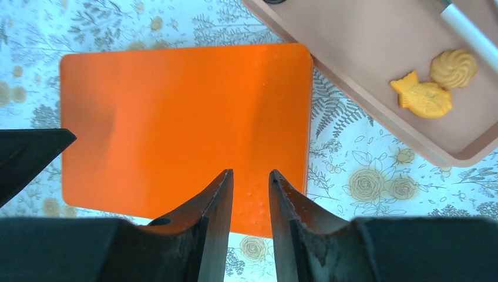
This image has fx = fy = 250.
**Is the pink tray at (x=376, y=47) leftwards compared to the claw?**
No

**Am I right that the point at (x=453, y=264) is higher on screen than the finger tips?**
No

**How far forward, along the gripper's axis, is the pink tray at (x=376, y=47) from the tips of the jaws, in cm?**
18.4

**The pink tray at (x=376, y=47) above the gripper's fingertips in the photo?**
Yes

